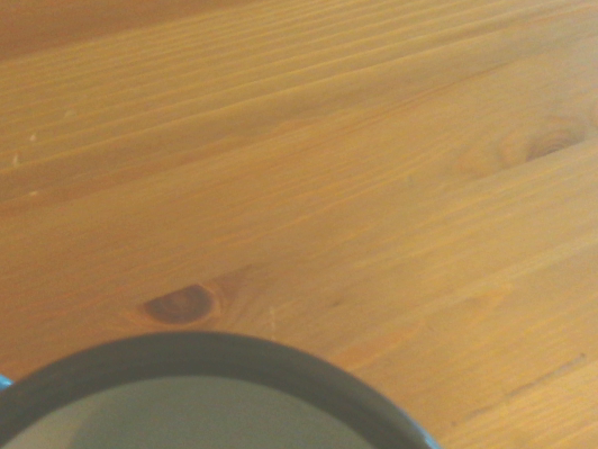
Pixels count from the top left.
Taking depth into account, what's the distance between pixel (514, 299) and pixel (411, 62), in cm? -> Best guess: 11.5 centimeters.
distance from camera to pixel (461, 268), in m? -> I'd say 0.299 meters.
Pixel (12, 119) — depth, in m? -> It's about 0.259 meters away.
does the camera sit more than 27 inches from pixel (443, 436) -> no
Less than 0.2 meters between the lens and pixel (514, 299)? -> no
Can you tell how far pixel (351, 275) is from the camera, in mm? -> Somewhere near 284 millimeters.
